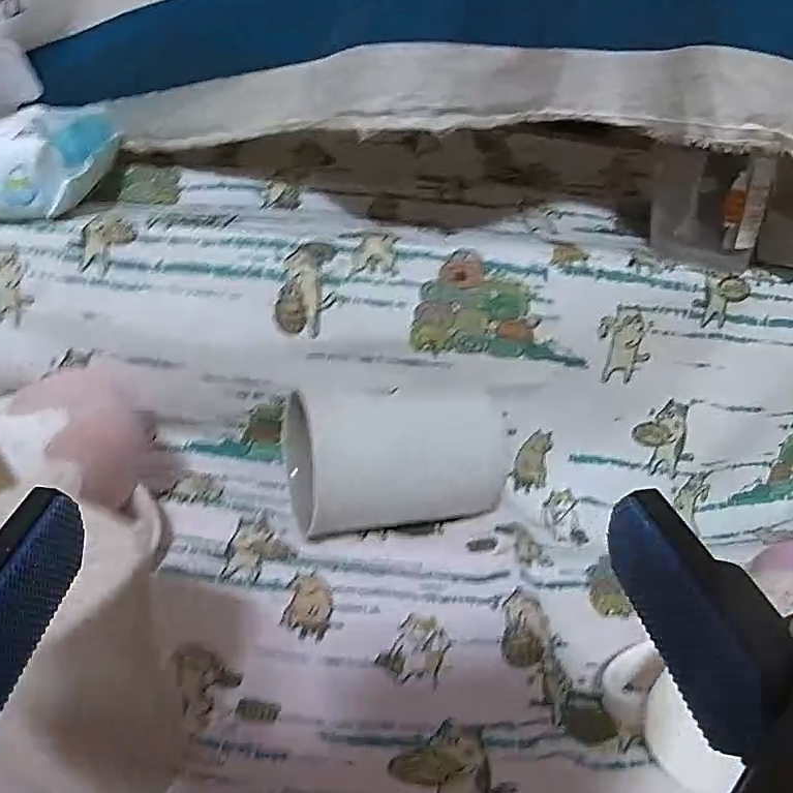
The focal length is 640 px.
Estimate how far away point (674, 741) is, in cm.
17.3
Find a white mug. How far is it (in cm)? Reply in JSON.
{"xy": [86, 742], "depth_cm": 14.2}
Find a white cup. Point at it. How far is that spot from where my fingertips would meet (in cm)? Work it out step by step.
Where the fingertips would meet: pixel (352, 484), depth ≈ 12.9 cm
White cup: pixel (407, 453), depth ≈ 31.8 cm
Ahead = object depth − fingertip depth = 31.8 − 12.9 = 18.9 cm
Right of the fingertips ≈ 3.0 cm
Down from the fingertips ≈ 3.7 cm
Straight-line distance = √(ahead² + right² + down²) = √(18.9² + 3.0² + 3.7²) = 19.5 cm
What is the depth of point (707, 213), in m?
0.35
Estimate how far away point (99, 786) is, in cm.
14.6
